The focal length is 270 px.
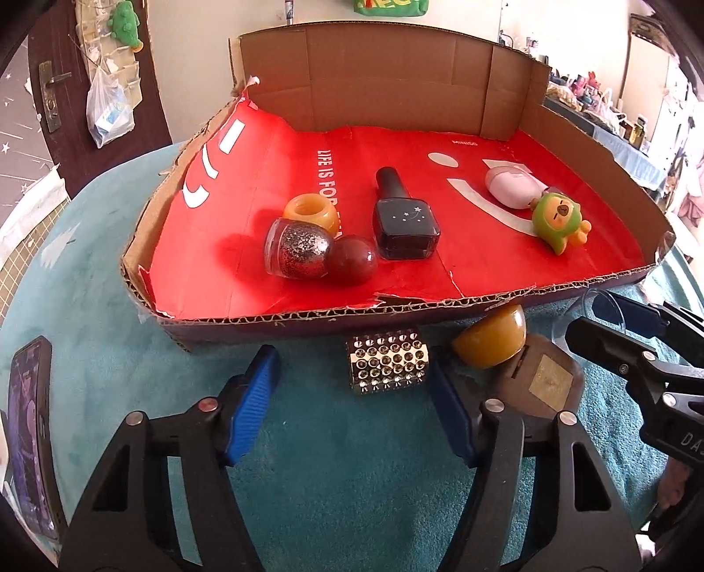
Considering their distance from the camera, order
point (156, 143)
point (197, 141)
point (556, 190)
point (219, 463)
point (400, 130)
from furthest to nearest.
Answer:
1. point (156, 143)
2. point (400, 130)
3. point (556, 190)
4. point (197, 141)
5. point (219, 463)

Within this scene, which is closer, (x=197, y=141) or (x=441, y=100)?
(x=197, y=141)

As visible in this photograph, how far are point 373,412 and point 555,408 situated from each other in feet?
0.271

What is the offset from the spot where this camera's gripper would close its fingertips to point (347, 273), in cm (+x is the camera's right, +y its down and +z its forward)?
(-0.1, -3.8, 0.2)

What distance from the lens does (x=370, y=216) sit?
17.8 cm

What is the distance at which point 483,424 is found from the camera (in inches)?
2.63

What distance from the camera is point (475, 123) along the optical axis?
0.279 meters

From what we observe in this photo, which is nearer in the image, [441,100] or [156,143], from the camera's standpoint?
[441,100]

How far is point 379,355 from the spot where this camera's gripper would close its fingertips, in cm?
3.3

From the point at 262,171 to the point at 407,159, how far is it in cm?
13.2

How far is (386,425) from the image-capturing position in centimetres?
10.1

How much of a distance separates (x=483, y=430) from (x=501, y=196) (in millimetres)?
186

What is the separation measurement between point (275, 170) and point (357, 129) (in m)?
0.127

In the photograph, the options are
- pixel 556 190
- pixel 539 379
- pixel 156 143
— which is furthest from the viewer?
pixel 156 143

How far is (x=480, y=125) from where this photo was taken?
0.920 feet

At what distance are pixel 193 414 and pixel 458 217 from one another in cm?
19.1

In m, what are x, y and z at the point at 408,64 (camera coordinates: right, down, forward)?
(0.064, -0.236, 0.222)

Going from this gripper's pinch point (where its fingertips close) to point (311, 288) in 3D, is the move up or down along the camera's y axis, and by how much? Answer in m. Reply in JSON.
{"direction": "up", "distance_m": 0.031}

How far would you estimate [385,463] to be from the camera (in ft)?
0.297

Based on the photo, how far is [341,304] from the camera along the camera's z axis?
0.443 feet

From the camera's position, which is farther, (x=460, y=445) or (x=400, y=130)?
(x=400, y=130)

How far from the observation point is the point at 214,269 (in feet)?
0.418

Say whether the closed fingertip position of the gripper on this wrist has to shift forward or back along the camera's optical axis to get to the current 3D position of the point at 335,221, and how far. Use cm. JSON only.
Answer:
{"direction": "forward", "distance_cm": 3.1}

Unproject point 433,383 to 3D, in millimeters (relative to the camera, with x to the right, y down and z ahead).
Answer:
(33, 40, 98)

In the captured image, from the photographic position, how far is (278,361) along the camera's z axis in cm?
11.3

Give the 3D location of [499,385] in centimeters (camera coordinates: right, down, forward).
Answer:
(6.3, 4.4, 9.7)

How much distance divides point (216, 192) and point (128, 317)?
0.101 metres
